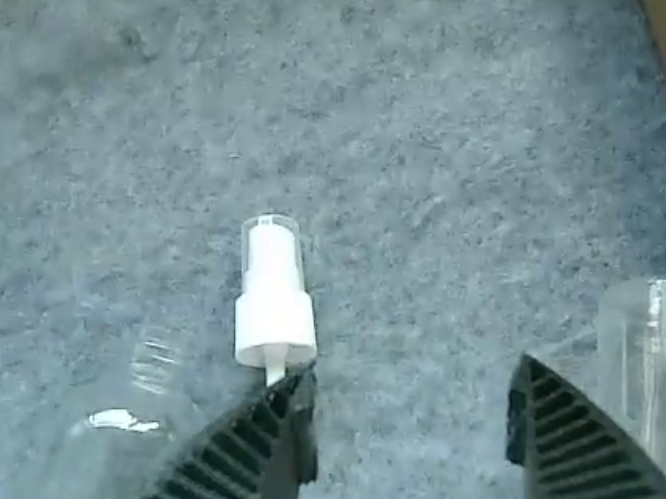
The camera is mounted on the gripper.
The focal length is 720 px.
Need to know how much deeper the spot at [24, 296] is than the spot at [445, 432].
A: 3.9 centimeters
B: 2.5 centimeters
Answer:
A
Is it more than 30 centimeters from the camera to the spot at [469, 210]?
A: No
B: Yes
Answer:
A
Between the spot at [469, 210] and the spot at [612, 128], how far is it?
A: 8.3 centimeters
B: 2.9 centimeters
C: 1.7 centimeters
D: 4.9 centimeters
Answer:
D
